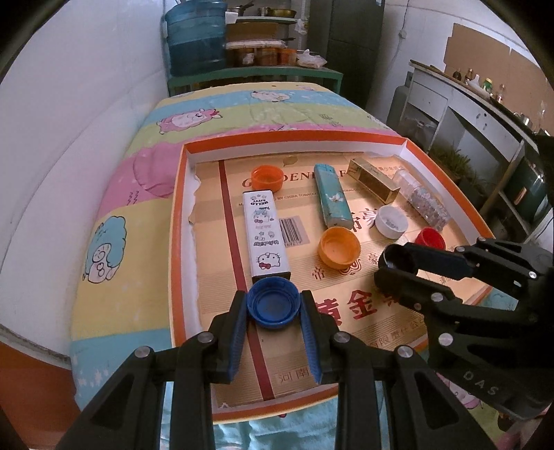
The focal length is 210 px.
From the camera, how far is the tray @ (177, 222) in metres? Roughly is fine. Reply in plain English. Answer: Roughly 0.13 metres.
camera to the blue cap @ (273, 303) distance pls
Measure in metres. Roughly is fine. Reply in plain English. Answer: 0.12 metres from the camera.
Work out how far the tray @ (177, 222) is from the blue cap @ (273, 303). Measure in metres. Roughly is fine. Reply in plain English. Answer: My estimate is 0.08 metres.
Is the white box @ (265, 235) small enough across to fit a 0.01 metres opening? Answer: No.
